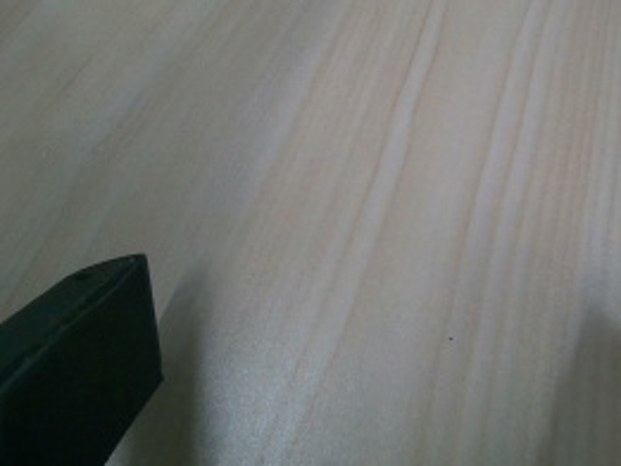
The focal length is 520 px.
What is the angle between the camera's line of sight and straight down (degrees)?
27
